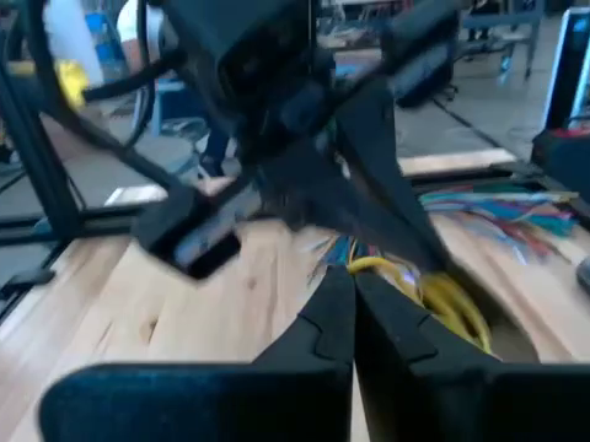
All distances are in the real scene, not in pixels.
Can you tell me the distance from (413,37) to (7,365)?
1.503 feet

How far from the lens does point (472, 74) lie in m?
3.990

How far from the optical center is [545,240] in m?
0.469

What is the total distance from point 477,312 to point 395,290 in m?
0.070

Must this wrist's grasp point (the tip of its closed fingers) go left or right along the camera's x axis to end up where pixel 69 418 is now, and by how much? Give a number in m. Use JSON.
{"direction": "left", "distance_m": 0.036}

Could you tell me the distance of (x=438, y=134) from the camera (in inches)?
112.37

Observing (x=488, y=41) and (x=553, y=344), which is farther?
(x=488, y=41)

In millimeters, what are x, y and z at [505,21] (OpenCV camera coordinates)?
(1974, -1869, 3597)

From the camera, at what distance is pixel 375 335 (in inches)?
3.07

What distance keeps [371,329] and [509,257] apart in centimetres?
44.1

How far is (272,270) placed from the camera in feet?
1.593

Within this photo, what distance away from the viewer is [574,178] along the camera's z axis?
175.2 centimetres

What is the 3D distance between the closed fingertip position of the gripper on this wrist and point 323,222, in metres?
0.068

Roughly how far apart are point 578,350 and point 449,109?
338.1 cm

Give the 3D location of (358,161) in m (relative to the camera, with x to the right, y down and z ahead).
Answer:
(0.025, -0.024, 0.156)

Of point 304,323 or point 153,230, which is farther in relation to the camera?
point 153,230

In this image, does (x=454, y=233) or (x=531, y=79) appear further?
(x=531, y=79)

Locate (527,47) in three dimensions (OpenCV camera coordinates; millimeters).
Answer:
(2251, -1680, 3705)

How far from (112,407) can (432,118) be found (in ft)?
11.400

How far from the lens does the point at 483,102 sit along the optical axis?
3.381m

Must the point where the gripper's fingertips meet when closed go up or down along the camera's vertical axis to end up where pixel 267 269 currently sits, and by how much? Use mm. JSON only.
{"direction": "down", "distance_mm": 41}

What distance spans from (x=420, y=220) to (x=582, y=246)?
42.1cm

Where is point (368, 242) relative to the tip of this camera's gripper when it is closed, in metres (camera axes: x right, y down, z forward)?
(0.014, -0.009, 0.056)

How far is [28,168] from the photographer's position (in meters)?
0.555

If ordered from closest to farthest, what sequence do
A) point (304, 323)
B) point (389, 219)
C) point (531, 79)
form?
point (304, 323) → point (389, 219) → point (531, 79)

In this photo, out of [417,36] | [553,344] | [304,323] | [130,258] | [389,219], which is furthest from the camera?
[130,258]

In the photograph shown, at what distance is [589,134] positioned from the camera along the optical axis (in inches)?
67.09
